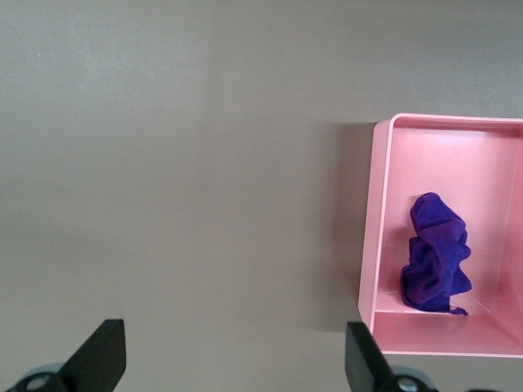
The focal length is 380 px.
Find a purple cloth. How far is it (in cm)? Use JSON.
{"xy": [431, 278], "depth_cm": 52.0}
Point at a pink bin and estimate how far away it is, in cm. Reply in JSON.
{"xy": [502, 172], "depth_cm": 56.6}
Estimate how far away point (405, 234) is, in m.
0.585
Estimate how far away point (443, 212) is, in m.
0.558
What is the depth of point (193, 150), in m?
0.562
